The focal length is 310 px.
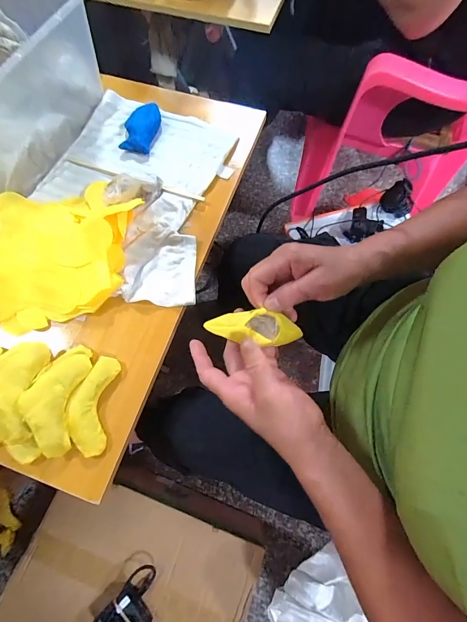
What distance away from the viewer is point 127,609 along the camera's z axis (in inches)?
21.03

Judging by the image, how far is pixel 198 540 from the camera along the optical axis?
58.1 centimetres

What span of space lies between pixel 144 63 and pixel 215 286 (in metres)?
0.58

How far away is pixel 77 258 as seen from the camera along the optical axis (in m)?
0.40

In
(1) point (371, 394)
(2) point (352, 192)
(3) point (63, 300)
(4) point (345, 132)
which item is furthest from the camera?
(2) point (352, 192)

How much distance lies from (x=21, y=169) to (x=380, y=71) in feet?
1.97

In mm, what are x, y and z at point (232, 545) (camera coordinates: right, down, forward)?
(-2, 437, 581)

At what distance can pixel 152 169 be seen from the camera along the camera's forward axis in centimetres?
47.1

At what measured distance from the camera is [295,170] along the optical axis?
1.09 meters

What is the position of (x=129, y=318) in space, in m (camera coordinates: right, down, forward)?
(-0.135, 0.010, 0.407)

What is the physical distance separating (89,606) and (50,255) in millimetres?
627

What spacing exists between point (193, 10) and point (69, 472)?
2.410ft

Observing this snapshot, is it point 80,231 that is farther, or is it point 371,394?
point 80,231

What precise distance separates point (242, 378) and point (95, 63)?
20.88 inches

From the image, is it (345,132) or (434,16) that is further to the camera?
(345,132)

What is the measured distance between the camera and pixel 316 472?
0.26 m

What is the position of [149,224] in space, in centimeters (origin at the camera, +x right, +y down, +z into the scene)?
(-11.9, -12.2, 44.2)

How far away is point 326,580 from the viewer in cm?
46.3

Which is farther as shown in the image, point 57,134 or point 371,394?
point 57,134

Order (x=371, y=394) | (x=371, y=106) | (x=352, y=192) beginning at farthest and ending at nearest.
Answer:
1. (x=352, y=192)
2. (x=371, y=106)
3. (x=371, y=394)

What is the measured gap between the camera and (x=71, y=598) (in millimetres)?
570

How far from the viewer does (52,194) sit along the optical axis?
460 millimetres

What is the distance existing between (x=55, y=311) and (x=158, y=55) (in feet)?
2.30
